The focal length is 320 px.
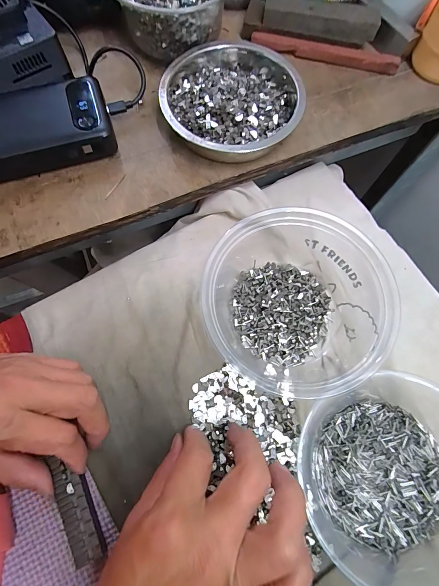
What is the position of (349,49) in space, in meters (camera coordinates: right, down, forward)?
(0.128, -0.240, 0.310)

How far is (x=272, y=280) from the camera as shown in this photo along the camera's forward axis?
0.272 m

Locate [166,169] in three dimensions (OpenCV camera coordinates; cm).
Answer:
(-4.6, -10.8, 27.5)

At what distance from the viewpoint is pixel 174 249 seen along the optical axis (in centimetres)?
28.6

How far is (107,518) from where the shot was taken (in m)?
0.217

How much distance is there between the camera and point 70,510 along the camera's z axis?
209mm

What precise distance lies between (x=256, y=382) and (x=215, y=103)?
22.9cm

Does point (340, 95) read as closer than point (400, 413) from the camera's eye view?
No

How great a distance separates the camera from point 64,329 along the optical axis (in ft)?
0.843

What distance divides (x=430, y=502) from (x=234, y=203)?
0.884ft

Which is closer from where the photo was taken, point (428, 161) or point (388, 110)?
point (388, 110)

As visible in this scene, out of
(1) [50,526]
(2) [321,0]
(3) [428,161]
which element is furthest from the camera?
(3) [428,161]

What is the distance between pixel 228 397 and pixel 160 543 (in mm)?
106

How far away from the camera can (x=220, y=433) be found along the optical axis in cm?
23.1

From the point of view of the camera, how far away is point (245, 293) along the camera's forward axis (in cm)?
26.6

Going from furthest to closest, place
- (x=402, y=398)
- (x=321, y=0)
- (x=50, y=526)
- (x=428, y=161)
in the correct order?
(x=428, y=161), (x=321, y=0), (x=402, y=398), (x=50, y=526)

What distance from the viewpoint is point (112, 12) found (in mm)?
311

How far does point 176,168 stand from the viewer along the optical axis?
0.906 ft

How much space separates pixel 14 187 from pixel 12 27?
12.9 cm

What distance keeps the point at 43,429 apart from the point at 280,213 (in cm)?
21.1

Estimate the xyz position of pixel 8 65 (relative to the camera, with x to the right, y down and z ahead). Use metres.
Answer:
(-0.177, -0.191, 0.265)

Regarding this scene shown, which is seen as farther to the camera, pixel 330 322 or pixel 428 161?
pixel 428 161

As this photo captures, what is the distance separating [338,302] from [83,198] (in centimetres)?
23.8
